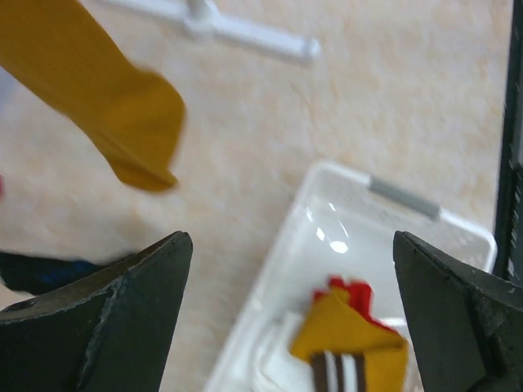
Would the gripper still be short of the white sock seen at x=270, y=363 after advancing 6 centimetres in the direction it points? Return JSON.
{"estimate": false}

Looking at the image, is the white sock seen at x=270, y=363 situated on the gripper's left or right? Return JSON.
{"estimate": "left"}

